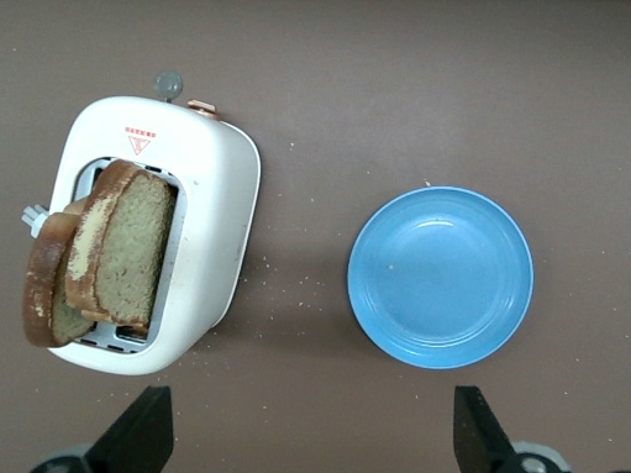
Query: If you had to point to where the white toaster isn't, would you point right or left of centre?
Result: right
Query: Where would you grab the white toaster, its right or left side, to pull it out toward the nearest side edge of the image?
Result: left
